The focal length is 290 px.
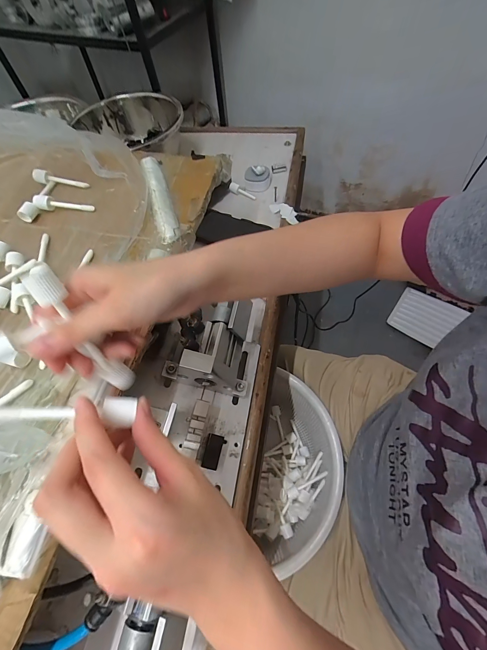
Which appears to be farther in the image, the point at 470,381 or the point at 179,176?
the point at 179,176

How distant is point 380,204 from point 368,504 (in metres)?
1.33

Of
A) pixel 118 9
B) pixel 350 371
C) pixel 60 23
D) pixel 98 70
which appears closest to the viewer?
pixel 350 371

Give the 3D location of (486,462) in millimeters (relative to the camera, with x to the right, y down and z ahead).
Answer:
(161, 91, 191)

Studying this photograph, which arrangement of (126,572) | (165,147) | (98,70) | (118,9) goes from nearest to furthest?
(126,572) → (165,147) → (118,9) → (98,70)

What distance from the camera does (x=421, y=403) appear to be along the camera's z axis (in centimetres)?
26.2

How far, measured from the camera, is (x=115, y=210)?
0.40 m

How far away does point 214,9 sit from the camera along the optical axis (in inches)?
40.56

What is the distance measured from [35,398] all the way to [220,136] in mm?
776

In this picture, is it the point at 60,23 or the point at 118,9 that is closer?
the point at 118,9

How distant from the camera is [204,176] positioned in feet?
1.37

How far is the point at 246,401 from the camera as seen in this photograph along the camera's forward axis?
383 millimetres

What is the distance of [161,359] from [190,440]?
0.12m

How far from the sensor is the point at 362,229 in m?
0.27

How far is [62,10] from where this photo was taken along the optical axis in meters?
0.90

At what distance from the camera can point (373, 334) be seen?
1207 mm

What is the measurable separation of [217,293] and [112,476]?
145 mm

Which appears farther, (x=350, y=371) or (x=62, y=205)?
(x=350, y=371)

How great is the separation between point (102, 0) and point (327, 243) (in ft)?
3.81

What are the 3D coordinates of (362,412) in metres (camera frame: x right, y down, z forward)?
(0.209, 0.153, 0.506)

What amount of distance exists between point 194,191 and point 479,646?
1.604ft

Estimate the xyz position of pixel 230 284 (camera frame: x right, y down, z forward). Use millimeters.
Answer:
(-11, -33, 236)

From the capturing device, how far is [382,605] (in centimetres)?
36.5
